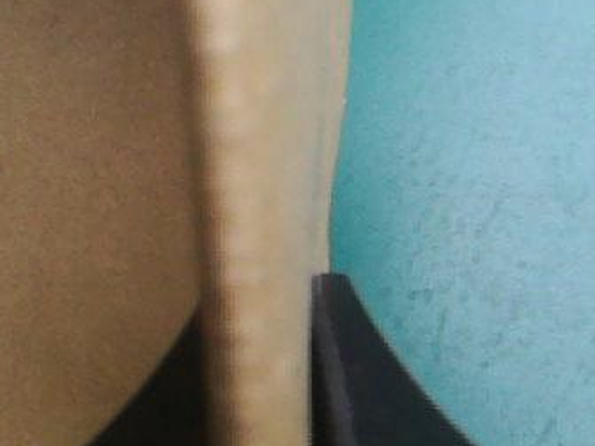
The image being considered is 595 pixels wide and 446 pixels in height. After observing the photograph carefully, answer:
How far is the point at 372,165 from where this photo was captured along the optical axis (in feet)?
1.055

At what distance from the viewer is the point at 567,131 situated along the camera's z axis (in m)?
0.315

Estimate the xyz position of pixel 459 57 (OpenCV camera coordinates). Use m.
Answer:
(0.061, -0.062, 0.325)

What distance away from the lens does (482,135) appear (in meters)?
0.319

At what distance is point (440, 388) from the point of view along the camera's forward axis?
0.306 meters

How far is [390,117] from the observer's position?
1.062 ft

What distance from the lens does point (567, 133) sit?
315 millimetres

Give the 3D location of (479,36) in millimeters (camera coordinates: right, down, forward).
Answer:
(68, -70, 326)

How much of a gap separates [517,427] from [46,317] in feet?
0.586

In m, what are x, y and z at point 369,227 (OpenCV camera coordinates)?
(0.026, 0.001, 0.318)

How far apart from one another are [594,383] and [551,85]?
103 mm

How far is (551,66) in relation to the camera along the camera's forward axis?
0.320 metres

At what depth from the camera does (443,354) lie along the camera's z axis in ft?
1.008

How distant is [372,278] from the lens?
0.314 m
